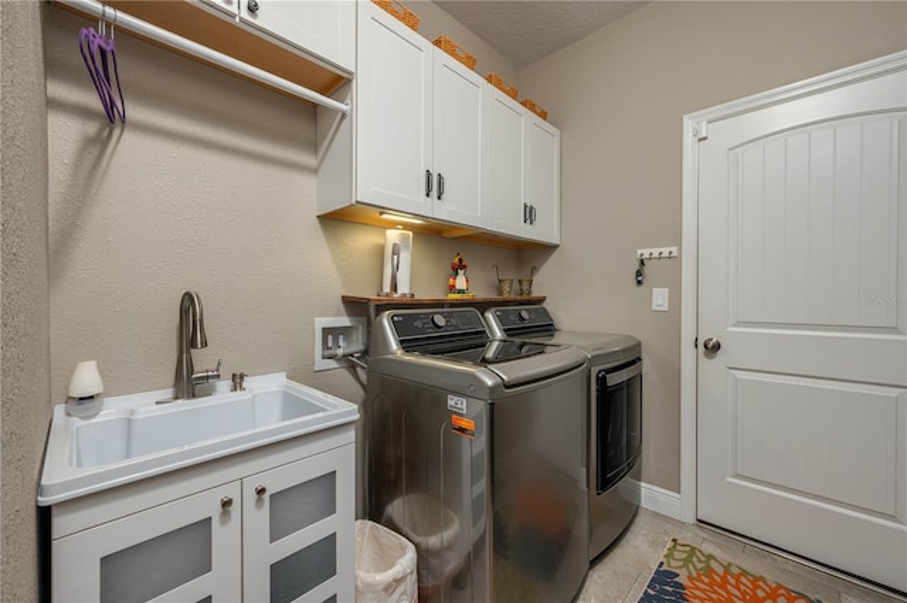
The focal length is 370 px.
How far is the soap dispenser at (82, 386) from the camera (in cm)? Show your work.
Edge pixels: (89, 360), (83, 419)
Physical size ≈ 17.0 cm
Size in pixels = sqrt((89 - 83)^2 + (419 - 360)^2) = 59 px
Distance = focal length * physical size / size in pixels = 370 * 17.0 / 59 = 106.6 cm
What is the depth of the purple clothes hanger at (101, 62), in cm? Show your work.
Edge pixels: (103, 13), (121, 124)
Physical size ≈ 31.0 cm
Size in pixels = sqrt((121 - 103)^2 + (124 - 13)^2) = 112 px
Distance = focal length * physical size / size in pixels = 370 * 31.0 / 112 = 102.4 cm
